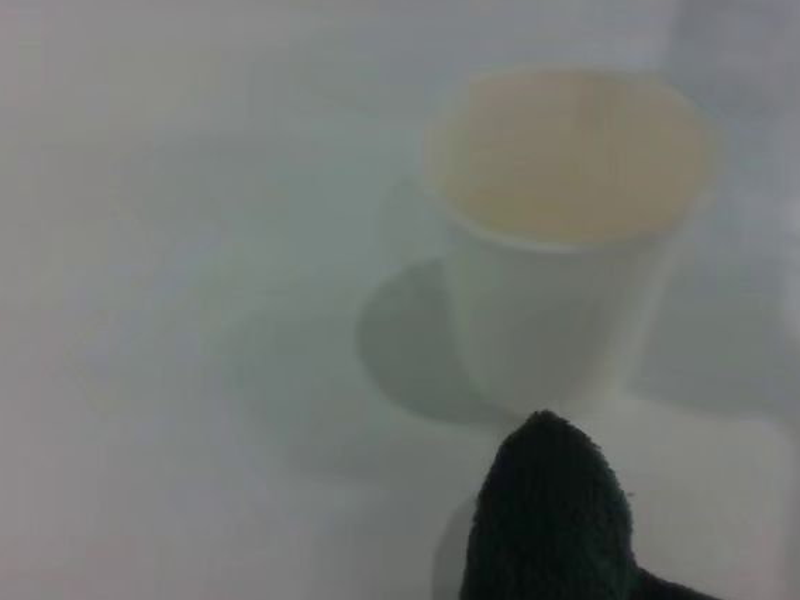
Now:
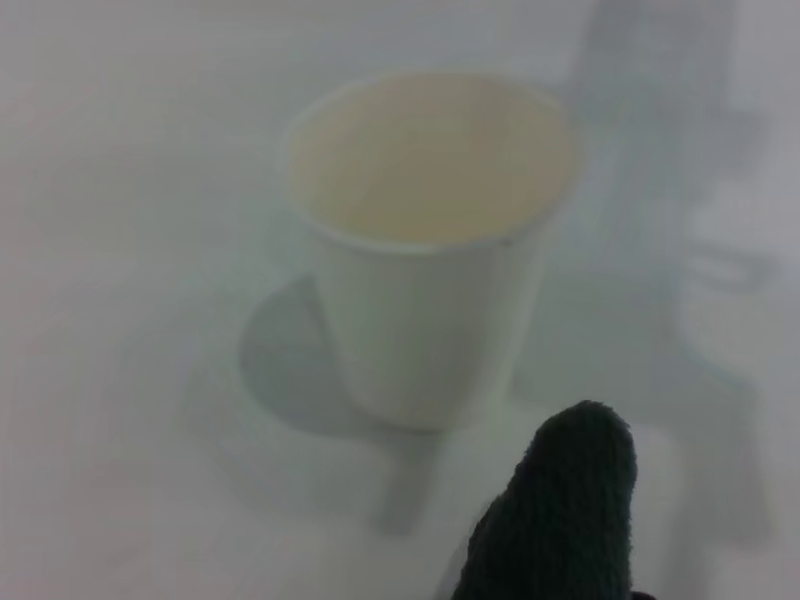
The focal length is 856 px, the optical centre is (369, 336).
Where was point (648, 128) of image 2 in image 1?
[752, 124]
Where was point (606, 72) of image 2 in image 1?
[705, 66]
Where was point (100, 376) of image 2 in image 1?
[222, 372]
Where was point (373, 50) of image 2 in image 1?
[467, 44]
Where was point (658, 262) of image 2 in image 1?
[769, 262]
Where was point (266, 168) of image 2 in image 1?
[368, 165]
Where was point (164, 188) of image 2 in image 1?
[269, 185]
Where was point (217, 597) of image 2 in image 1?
[351, 589]
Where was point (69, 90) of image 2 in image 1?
[170, 87]
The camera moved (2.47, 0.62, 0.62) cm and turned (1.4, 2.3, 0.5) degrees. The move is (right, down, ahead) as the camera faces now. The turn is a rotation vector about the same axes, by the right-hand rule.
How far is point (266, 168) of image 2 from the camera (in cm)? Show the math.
Same point in image 1: (368, 165)
Lens distortion: small
With the camera's turn undone = (368, 165) rotated by (-1.4, -2.3, -0.5) degrees = (332, 187)
Shift in x = 332 - 266 = 66 px
Pixels from centre = 332 - 369 = -37 px
Depth = (focal length * move right - pixels from centre * move ahead) / shift = (856 * 2.47 - (-37) * 0.62) / 66 = (2114.32 - (-22.94)) / 66 = 2137.26 / 66 = 32.4 cm
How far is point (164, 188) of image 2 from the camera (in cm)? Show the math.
Same point in image 1: (269, 185)
Lens distortion: small
With the camera's turn undone = (269, 185) rotated by (-1.4, -2.3, -0.5) degrees = (233, 207)
Shift in x = 233 - 164 = 69 px
Pixels from centre = 233 - 369 = -136 px
Depth = (focal length * move right - pixels from centre * move ahead) / shift = (856 * 2.47 - (-136) * 0.62) / 69 = (2114.32 - (-84.32)) / 69 = 2198.64 / 69 = 31.9 cm
